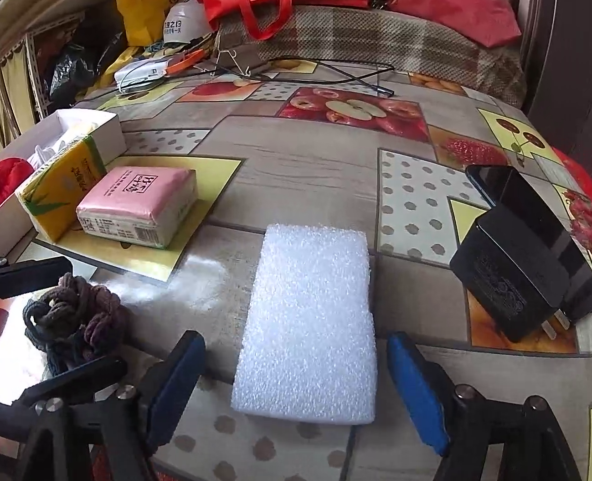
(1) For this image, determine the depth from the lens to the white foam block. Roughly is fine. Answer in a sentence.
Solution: The white foam block is at a depth of 10 cm.
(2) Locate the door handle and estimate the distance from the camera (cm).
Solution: I don't see any door handle in this image.
